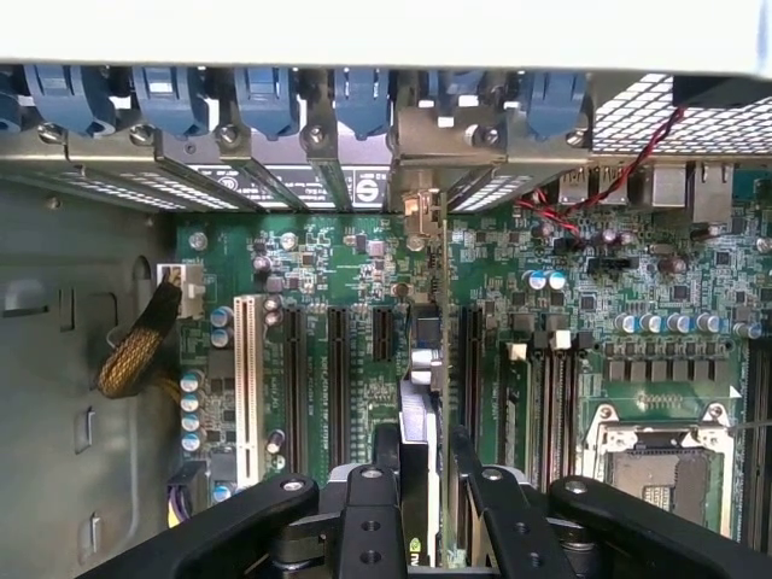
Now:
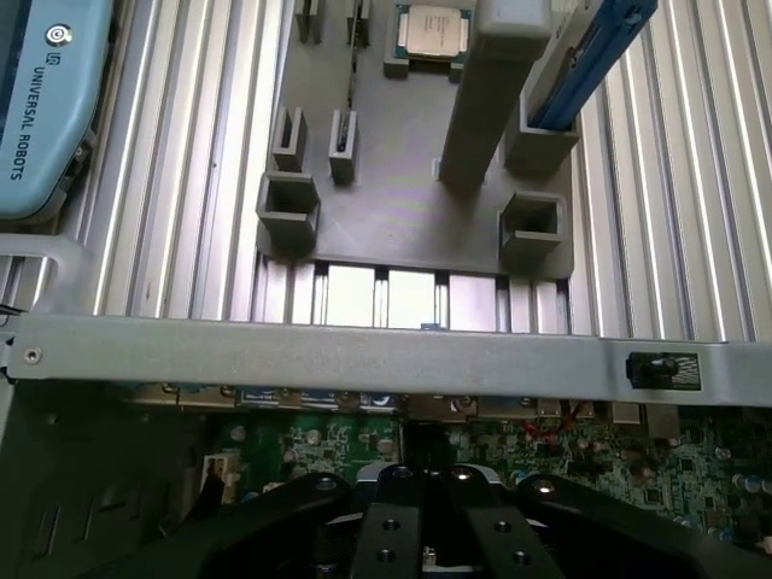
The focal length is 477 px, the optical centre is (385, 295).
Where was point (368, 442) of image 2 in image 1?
[355, 244]
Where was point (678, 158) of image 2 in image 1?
out of view
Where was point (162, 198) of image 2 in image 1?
out of view
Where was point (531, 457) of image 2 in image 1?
[546, 255]
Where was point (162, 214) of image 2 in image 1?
out of view
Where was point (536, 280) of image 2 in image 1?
hidden
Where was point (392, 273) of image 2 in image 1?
hidden
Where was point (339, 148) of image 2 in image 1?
out of view
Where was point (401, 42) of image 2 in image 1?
out of view
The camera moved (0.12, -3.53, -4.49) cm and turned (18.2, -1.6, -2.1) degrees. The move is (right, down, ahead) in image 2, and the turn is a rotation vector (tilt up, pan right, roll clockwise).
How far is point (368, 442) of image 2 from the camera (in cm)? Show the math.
In image 1: (355, 244)
Lens distortion: small
Without the rotation = (355, 244) rotated by (-18.2, 1.6, 2.1) degrees = (367, 396)
Parallax in y = 396 - 442 = -46 px
Pixels from centre = 396 - 295 = 101 px
Depth = (focal length × move down - pixels from centre × move ahead) / parallax = (477 × (-3.53) - 101 × (-4.49)) / (-46) = (-1683.81 - (-453.49)) / (-46) = -1230.32 / (-46) = 26.7 cm
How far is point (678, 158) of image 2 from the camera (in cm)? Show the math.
In image 1: out of view, so can't triangulate
Estimated depth ≈ 33.9 cm
